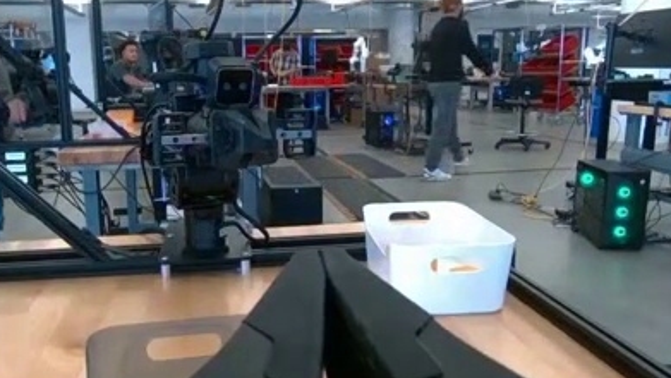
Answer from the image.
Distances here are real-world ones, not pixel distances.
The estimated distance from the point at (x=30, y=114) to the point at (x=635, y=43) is 375 cm.
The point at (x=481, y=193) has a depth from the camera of 443 cm.
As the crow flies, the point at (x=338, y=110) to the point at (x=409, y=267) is 522 cm.
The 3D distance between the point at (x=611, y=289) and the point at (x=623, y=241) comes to 74 cm.
